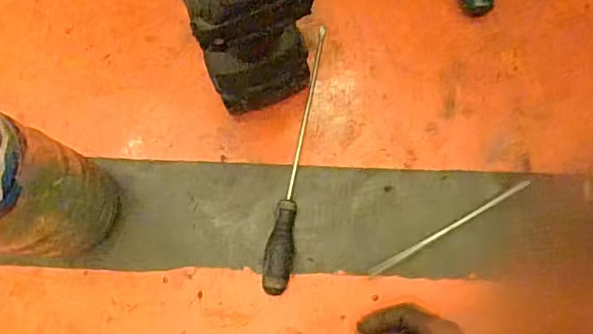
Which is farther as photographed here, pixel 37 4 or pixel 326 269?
pixel 37 4

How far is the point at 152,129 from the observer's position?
1.661 feet

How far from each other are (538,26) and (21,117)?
1.601 feet

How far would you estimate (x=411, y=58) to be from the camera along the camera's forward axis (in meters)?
0.51

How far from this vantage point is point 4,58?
20.81 inches

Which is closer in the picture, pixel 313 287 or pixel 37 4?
pixel 313 287

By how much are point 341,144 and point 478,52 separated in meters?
0.15

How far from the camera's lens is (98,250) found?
0.49 metres

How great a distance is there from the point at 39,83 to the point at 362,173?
1.029 feet

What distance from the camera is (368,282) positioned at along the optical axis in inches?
18.75

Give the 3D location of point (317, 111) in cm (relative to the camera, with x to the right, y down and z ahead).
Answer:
(1.9, -5.1, 50.3)

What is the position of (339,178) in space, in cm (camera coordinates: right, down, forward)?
(3.8, 1.1, 49.6)

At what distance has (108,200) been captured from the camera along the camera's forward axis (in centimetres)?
49.2

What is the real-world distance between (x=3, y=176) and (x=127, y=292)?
206 millimetres

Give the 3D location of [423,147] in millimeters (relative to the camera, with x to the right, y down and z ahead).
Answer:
(114, -18, 495)

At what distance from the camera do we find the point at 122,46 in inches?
20.63

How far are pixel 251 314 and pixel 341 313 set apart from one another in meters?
0.08

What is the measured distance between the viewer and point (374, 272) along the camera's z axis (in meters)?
0.47

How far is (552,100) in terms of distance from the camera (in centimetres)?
49.5

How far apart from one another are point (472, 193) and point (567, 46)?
0.541 ft
